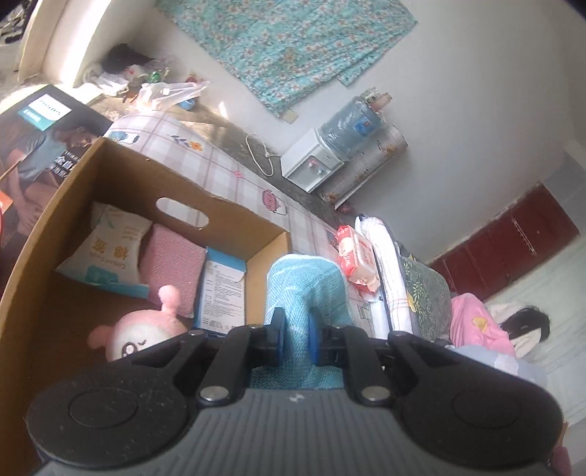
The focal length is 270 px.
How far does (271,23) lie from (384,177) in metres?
1.44

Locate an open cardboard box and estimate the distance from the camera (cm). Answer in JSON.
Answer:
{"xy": [88, 176], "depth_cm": 20.7}

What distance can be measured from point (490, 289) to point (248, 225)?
9.247ft

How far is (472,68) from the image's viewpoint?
4.497ft

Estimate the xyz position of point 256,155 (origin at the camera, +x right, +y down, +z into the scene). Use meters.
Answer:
(-0.274, -0.648, 1.740)

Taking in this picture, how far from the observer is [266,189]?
2.163ft

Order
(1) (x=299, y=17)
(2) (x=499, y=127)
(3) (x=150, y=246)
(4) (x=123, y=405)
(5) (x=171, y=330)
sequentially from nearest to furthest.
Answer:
(4) (x=123, y=405) → (5) (x=171, y=330) → (3) (x=150, y=246) → (1) (x=299, y=17) → (2) (x=499, y=127)

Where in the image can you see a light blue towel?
[304,288]

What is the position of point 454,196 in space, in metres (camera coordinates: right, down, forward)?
(1.500, -0.527, 2.246)

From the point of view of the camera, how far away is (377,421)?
4.9 centimetres

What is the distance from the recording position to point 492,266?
2.34 metres

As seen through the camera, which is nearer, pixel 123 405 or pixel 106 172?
pixel 123 405

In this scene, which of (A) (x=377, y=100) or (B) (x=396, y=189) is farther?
(B) (x=396, y=189)

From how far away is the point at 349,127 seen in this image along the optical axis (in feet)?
5.13

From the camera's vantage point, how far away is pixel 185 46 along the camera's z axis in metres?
1.21

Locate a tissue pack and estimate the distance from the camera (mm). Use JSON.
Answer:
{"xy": [105, 253], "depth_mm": 232}

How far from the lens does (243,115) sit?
166.0cm

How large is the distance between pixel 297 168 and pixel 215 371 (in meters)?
1.80

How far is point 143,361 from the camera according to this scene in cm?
6.9

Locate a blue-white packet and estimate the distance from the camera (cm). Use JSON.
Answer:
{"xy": [221, 288], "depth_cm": 35.1}

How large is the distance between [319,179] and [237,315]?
64.09 inches

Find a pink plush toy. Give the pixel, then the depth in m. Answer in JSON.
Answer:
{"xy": [139, 334], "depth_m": 0.205}
